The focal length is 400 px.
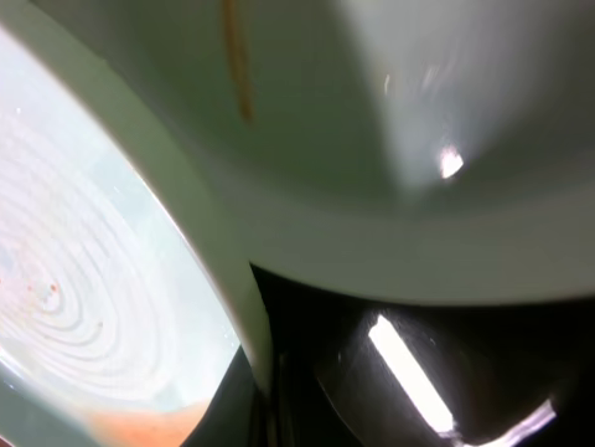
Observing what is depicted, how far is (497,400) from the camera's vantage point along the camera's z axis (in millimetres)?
103

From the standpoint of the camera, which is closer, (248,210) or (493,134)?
(493,134)

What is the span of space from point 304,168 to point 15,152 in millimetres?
81

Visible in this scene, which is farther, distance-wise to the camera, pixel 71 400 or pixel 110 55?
pixel 71 400

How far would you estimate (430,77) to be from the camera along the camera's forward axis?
0.290 ft

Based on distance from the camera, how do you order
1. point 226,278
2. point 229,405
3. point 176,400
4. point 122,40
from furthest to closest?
point 176,400
point 122,40
point 226,278
point 229,405

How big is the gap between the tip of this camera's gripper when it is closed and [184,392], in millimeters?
52

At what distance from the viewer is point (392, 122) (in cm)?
9.5

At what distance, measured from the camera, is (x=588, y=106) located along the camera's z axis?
0.080 meters

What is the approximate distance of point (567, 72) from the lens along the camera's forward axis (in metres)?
0.079

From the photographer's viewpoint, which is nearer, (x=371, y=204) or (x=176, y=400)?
(x=371, y=204)

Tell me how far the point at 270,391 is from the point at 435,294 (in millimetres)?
51

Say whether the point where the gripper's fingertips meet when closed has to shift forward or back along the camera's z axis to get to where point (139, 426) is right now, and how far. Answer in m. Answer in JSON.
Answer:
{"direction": "forward", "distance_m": 0.054}

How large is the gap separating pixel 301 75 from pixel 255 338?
6.4 cm

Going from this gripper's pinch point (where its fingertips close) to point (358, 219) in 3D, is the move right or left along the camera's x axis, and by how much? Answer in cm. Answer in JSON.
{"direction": "right", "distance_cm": 2.5}

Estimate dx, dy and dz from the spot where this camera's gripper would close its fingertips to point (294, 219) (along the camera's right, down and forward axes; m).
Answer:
(0.009, -0.036, 0.017)

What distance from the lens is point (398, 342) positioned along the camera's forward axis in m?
0.110

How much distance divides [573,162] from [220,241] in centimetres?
7.4

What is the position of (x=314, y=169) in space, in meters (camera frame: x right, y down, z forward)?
(0.004, -0.014, 0.108)

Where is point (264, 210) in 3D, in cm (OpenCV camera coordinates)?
(-0.9, -0.4, 11.3)

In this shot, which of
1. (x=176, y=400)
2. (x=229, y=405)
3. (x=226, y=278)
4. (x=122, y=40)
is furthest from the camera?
(x=176, y=400)

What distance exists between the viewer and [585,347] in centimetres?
9.1

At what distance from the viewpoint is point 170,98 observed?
0.363 ft

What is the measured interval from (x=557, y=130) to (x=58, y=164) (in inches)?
4.57

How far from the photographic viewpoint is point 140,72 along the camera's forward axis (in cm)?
11.0

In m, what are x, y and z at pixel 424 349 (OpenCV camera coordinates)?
(0.033, 0.033, 0.108)
